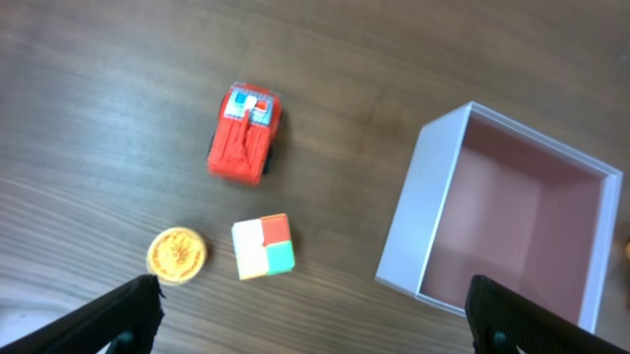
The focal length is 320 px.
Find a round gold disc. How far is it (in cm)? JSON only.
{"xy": [175, 256], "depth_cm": 30.1}
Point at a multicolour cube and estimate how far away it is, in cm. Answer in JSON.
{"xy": [264, 247], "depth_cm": 29.4}
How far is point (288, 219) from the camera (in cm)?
35.0
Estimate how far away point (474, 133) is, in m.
0.37
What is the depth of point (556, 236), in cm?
36.1
